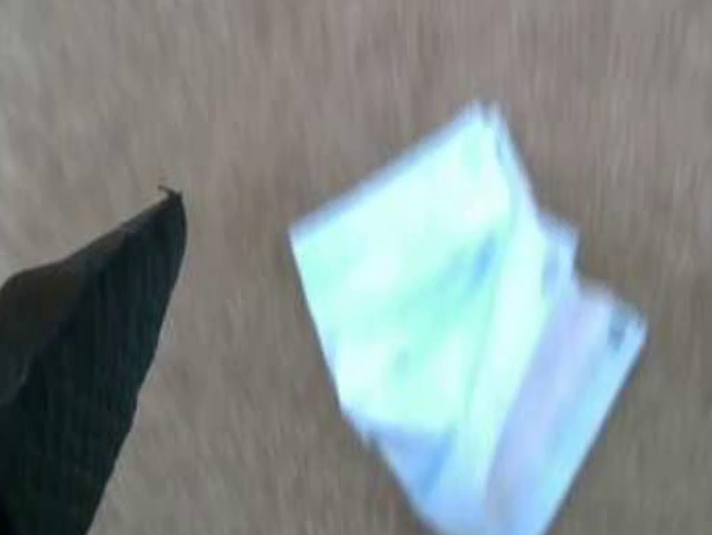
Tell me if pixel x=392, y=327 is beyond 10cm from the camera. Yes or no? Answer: Yes
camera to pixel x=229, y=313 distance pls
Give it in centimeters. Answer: 24.1cm
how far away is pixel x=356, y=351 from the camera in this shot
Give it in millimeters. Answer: 211mm
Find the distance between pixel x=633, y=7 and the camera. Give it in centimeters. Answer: 25.7cm
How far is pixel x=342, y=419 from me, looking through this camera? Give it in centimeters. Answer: 22.3cm
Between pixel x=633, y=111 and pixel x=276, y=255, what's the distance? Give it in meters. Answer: 0.140m
